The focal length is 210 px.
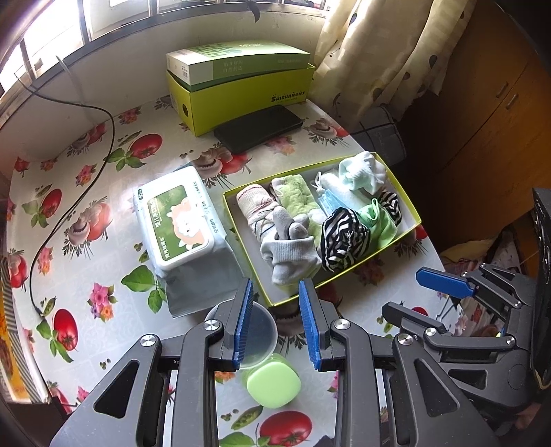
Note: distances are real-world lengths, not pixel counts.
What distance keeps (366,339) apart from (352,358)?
0.012m

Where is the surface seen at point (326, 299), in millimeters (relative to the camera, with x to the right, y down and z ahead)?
(69, 90, 262)

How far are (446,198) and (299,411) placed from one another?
3.391 feet

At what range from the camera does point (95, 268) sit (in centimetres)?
22.6

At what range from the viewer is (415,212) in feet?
0.993

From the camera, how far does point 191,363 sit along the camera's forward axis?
0.190 ft

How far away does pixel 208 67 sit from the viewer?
0.233 metres

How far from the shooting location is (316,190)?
0.293 metres

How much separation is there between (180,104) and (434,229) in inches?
45.92

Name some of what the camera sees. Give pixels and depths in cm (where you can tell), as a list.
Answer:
- grey-white sock (291, 251): 21.5 cm
- shallow yellow-green box (410, 227)
- black-and-white striped roll (343, 237): 24.2 cm
- cable (81, 202)

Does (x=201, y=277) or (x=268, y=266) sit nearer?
(x=201, y=277)

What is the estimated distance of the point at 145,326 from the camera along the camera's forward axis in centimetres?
21.3

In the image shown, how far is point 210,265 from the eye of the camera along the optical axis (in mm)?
206

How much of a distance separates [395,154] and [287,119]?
0.526 meters

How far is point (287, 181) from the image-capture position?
27.1 cm

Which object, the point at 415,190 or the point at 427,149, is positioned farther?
the point at 415,190

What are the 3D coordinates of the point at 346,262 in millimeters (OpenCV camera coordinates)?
(92, 41, 257)
